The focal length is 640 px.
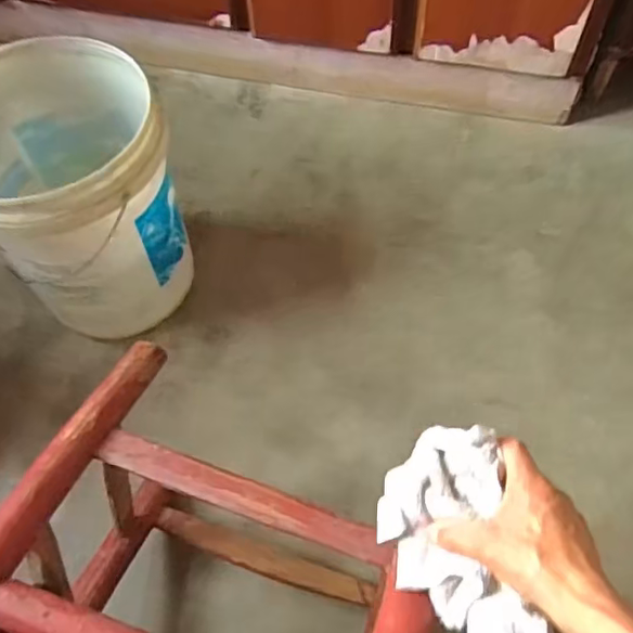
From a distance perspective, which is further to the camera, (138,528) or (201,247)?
(201,247)

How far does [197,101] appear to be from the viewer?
1.27 meters

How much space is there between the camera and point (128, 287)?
0.89 m

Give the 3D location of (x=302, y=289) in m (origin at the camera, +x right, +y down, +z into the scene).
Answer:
(-0.022, -0.043, 1.055)

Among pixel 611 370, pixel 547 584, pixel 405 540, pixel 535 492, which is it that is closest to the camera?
pixel 547 584

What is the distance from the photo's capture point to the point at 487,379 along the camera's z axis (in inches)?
37.08

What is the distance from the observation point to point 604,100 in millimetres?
1156

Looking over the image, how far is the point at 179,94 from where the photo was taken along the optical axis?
4.313 feet

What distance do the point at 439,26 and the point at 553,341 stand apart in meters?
0.54

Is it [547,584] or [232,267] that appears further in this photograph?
[232,267]

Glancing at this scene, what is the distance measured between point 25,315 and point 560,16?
966 millimetres

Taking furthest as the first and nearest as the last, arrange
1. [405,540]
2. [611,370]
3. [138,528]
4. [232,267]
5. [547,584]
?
[232,267] → [611,370] → [138,528] → [405,540] → [547,584]

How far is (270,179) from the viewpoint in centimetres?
116.6

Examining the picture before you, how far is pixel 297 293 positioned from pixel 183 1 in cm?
58.2

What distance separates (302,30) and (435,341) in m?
0.59

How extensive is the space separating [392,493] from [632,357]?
63.9 centimetres

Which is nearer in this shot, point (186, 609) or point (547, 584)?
point (547, 584)

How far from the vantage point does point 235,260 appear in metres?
1.07

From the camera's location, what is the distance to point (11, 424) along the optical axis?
928 mm

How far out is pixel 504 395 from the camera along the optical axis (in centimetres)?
92.0

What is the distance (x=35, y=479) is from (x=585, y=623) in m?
0.44

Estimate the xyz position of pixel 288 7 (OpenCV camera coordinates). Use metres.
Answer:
(-0.047, -0.528, 1.131)

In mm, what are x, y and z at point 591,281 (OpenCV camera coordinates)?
(437, -55, 1017)
